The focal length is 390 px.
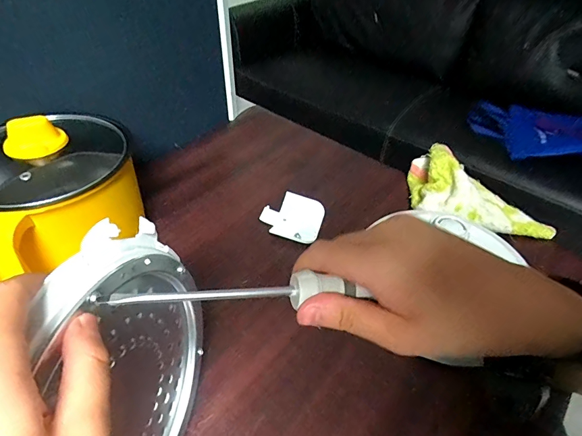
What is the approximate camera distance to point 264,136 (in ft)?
2.233

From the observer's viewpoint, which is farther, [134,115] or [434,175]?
[134,115]

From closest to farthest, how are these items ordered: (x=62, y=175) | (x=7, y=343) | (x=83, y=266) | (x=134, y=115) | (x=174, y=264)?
1. (x=7, y=343)
2. (x=83, y=266)
3. (x=174, y=264)
4. (x=62, y=175)
5. (x=134, y=115)

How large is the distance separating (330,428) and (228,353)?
0.384ft

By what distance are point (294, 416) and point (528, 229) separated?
382 millimetres

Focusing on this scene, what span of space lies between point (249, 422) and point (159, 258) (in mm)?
176

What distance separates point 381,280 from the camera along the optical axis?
0.188 m

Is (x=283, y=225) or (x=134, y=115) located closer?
(x=283, y=225)

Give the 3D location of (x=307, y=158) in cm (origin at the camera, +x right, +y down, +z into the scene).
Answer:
(2.6, -9.4, 61.1)

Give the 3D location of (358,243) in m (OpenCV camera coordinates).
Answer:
(0.037, 0.014, 0.209)

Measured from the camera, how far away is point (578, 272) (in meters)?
0.519

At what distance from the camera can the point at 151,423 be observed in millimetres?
273

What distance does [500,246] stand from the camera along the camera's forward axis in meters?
0.465

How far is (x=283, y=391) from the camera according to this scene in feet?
1.172

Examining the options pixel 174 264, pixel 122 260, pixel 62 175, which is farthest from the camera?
pixel 62 175

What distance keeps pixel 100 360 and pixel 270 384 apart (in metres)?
0.223

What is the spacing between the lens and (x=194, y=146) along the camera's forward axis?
2.206ft

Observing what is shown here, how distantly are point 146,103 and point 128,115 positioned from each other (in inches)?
1.34

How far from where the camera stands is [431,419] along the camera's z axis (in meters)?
0.335

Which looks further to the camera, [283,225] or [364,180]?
[364,180]

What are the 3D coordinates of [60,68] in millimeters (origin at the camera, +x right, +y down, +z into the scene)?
(-329, -213, 549)

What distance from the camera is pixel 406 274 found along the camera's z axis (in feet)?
0.605

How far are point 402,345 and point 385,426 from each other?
190 mm
